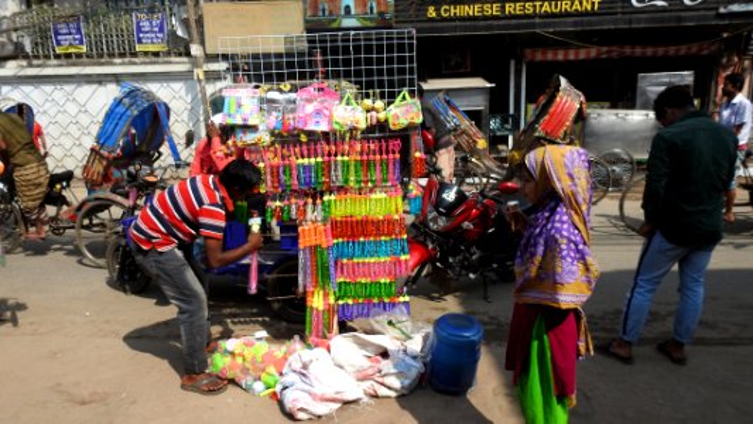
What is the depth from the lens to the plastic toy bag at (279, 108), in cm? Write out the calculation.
Edge pixels: (278, 90), (278, 132)
Real span across the view ~ 29.5 cm
Apparent span = 132 - 90 = 42 px
Focal length ~ 550 px
Distance = focal length * real span / apparent span = 550 * 29.5 / 42 = 386.3 cm
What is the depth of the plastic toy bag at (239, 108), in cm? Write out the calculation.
Edge pixels: (241, 85), (241, 125)
Real span across the view ~ 27.5 cm
Apparent span = 125 - 85 = 40 px
Distance = focal length * real span / apparent span = 550 * 27.5 / 40 = 378.1 cm
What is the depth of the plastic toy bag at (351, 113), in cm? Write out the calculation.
Edge pixels: (348, 92), (348, 130)
Real span across the view ~ 25.9 cm
Apparent span = 130 - 92 = 38 px
Distance = focal length * real span / apparent span = 550 * 25.9 / 38 = 374.9 cm
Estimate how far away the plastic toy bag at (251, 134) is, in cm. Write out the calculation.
Edge pixels: (234, 135), (270, 135)
Real span across the view ~ 24.6 cm
Apparent span = 270 - 234 = 36 px
Distance = focal length * real span / apparent span = 550 * 24.6 / 36 = 375.8 cm
